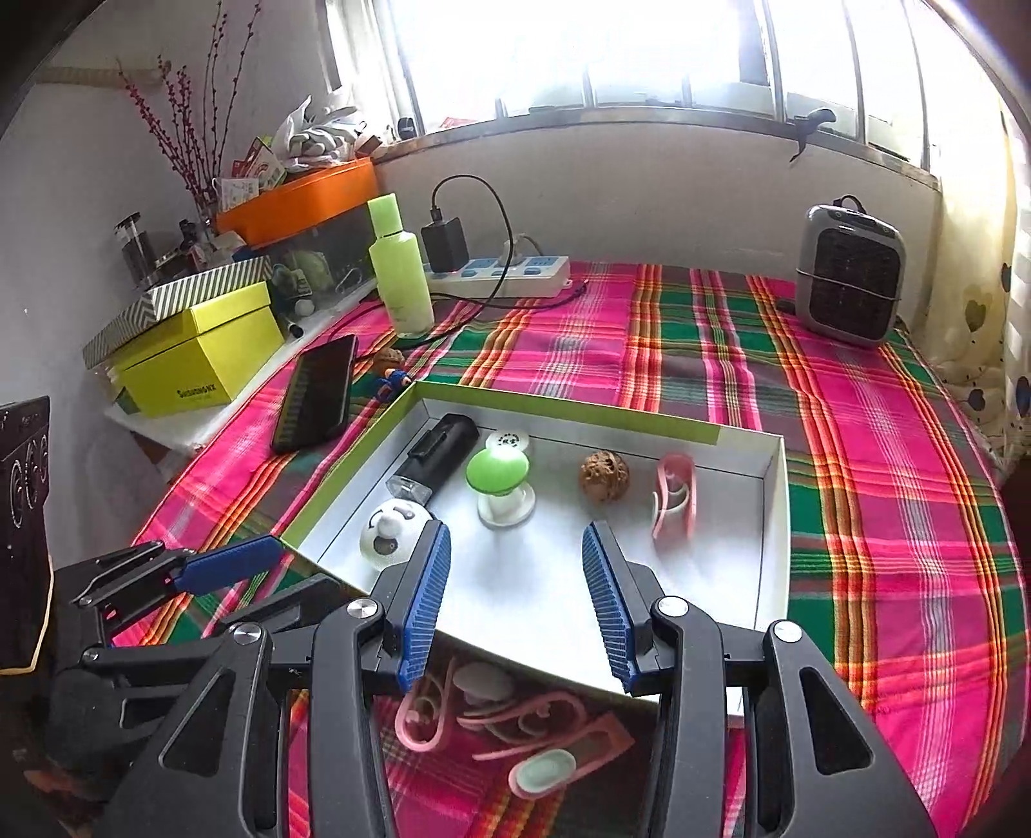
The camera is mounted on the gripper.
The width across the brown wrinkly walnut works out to 1.1 in.
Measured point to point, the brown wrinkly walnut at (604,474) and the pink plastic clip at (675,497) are 1.6 in apart.
